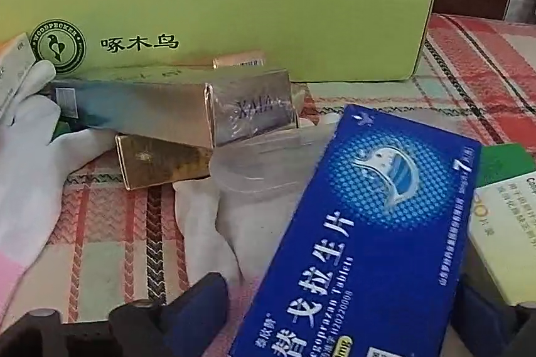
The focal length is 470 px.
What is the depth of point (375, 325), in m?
0.126
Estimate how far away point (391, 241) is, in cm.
14.4
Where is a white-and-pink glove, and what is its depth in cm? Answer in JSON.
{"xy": [213, 215], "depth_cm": 16.9}
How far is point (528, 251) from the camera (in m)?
0.157
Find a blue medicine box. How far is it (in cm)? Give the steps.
Pixel: (362, 253)
Edges: (286, 230), (455, 293)
Apparent span = √((455 − 286)² + (293 − 230)²) = 180 px
Real span ≈ 5.5 cm
Distance = focal length × real span ÷ apparent span = 470 × 5.5 ÷ 180 = 14.4 cm
